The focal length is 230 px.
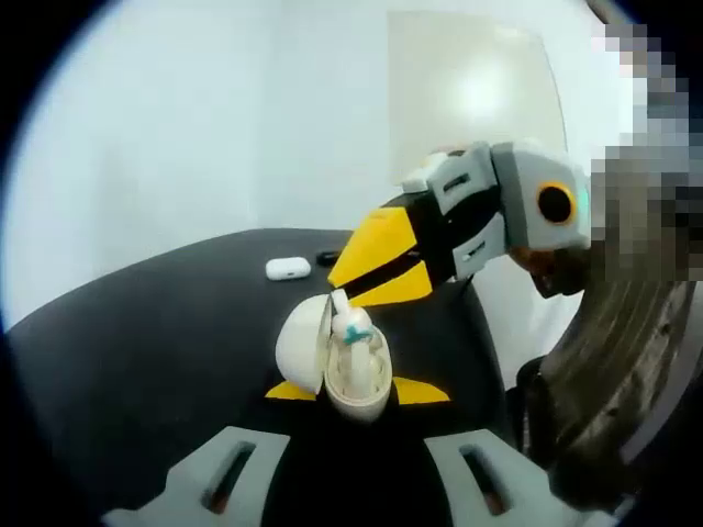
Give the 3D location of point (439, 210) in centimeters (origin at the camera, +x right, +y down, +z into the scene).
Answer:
(4.3, -3.2, 11.5)

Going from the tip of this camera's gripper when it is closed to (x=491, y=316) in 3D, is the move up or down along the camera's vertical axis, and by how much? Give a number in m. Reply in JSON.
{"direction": "down", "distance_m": 0.100}

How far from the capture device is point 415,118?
0.564 meters

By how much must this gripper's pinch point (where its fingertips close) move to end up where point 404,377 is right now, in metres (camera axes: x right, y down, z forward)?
(0.031, 0.015, 0.007)

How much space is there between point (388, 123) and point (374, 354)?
697 millimetres

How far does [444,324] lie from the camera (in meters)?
0.188

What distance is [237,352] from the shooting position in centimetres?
14.5

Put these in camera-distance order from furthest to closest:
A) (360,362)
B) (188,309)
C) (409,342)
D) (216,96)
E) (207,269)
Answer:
(216,96), (207,269), (188,309), (409,342), (360,362)

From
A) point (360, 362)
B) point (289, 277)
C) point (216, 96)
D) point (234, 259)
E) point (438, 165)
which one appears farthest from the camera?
point (216, 96)

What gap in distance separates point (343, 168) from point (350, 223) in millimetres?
178

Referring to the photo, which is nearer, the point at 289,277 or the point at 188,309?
the point at 188,309

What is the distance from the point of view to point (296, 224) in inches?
31.02

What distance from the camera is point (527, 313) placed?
0.616m

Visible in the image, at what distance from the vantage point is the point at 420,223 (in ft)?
0.368

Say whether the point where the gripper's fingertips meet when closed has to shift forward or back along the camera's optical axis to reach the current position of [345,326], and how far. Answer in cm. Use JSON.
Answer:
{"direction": "back", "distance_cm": 3.5}

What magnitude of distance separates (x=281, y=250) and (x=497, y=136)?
0.660 meters

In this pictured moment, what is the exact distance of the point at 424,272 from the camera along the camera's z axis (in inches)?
4.72

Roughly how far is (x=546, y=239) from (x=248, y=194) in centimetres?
88.1

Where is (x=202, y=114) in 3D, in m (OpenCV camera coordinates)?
(-0.475, -0.474, 0.466)

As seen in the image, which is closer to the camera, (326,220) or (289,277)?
(289,277)

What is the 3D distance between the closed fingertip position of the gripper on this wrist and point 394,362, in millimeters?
35

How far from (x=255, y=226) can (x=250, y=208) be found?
0.254ft

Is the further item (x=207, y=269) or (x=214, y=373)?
(x=207, y=269)

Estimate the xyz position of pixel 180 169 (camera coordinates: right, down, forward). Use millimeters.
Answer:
(-502, -285, 466)

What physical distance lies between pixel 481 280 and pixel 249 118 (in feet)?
3.209

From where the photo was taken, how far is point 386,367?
8.6cm

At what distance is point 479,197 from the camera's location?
126 millimetres
